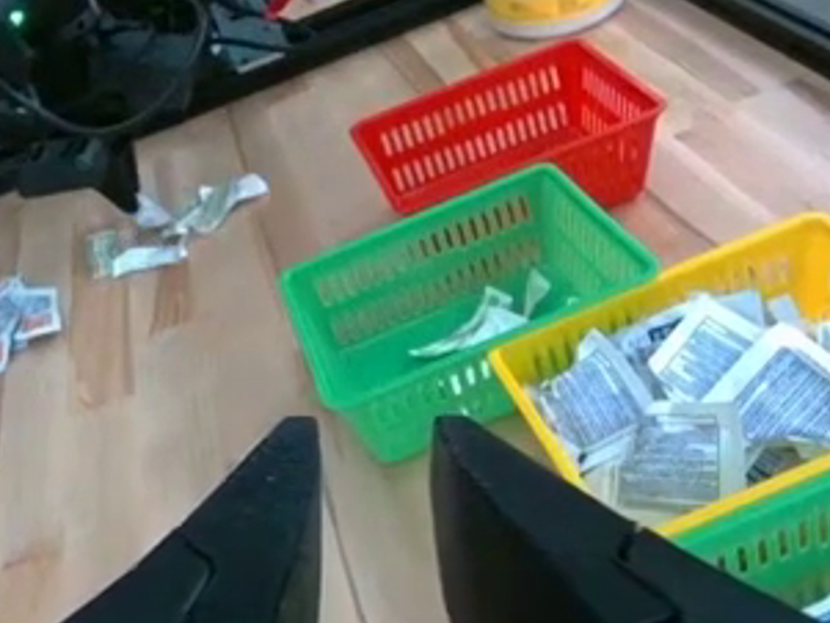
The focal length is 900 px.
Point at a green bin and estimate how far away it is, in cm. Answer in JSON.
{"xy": [384, 293], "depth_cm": 47.2}
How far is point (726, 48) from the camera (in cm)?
59.0
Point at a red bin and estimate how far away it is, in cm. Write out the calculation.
Location: (555, 108)
Edges: (354, 132), (654, 120)
Apparent span = sqrt((654 - 354)**2 + (132 - 120)**2) = 300 px
Actual span ~ 17.4 cm
Distance = focal length * actual span / apparent span = 900 * 17.4 / 300 = 52.2 cm
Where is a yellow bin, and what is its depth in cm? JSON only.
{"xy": [806, 260], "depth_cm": 37.3}
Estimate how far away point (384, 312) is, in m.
0.477
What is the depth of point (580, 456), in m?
0.344
